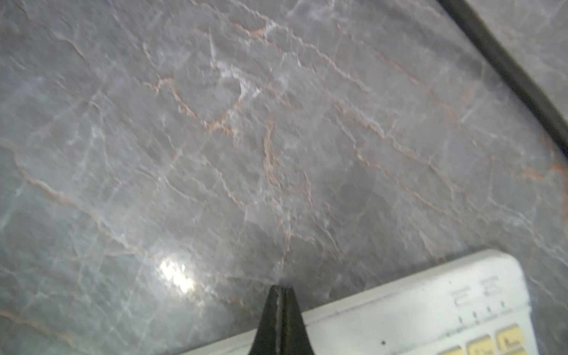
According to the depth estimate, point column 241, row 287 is 4 inches from the camera.
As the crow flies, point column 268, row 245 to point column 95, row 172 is 3 inches.
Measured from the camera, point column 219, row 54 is 4 inches away.
